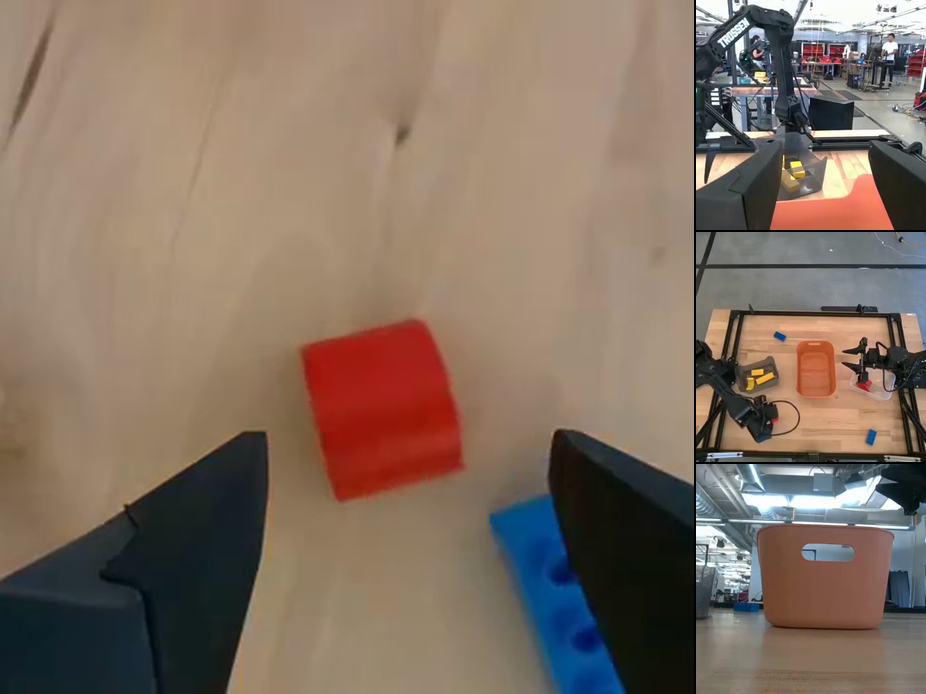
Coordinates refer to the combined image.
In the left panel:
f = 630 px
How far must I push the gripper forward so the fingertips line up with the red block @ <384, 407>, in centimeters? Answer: 3.2
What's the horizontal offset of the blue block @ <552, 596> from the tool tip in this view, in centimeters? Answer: 4.1 right
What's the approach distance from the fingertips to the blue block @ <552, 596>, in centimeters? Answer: 2.6
